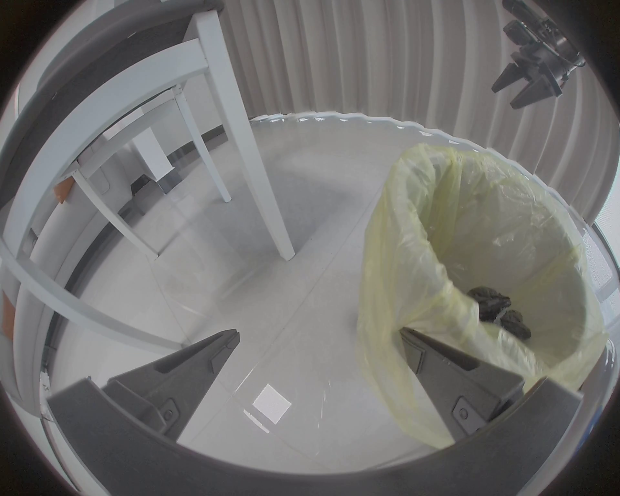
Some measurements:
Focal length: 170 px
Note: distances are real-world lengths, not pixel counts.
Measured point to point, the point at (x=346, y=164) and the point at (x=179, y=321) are 29.8 in apart.
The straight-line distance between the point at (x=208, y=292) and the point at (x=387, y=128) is 50.5 in.
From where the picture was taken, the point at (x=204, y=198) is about 25.2 in away.
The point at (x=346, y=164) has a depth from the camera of 24.4 in.
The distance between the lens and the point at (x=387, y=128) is 35.0 in.
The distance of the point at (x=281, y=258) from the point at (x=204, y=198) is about 20.4 in.
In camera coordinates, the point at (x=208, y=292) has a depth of 14.5 in.
